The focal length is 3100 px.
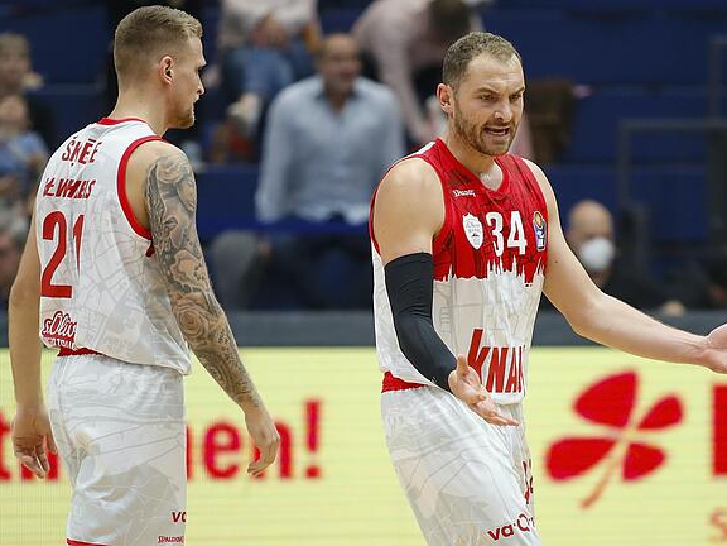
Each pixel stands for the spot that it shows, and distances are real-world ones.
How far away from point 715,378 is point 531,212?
4.66 metres

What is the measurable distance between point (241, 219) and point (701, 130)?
4312mm

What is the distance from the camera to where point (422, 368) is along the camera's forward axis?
8.73 metres

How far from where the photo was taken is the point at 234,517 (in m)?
13.7

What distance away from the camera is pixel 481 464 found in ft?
30.0

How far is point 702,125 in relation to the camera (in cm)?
2092

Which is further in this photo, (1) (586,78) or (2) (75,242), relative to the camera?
(1) (586,78)

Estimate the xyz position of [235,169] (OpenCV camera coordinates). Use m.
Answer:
(-0.82, -0.66, 19.84)

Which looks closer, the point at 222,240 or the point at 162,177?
the point at 162,177

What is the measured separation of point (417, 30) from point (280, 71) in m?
0.99

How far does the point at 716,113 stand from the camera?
859 inches

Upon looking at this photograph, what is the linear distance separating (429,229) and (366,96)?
379 inches

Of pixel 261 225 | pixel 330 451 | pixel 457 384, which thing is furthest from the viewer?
pixel 261 225

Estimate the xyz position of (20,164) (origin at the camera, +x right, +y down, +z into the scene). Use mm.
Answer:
(-2036, -641, 18388)

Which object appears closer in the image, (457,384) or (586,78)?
(457,384)

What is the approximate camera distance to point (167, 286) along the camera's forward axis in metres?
8.80

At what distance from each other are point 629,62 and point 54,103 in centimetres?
505

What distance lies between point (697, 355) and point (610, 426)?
4640 millimetres

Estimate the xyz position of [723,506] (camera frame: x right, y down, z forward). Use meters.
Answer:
(1.63, 1.05, 14.03)

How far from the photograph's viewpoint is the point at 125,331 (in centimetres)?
894

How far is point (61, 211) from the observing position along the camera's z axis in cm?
909

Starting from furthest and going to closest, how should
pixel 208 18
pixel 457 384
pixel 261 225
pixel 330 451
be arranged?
pixel 208 18 > pixel 261 225 > pixel 330 451 > pixel 457 384

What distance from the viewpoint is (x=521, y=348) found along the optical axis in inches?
380
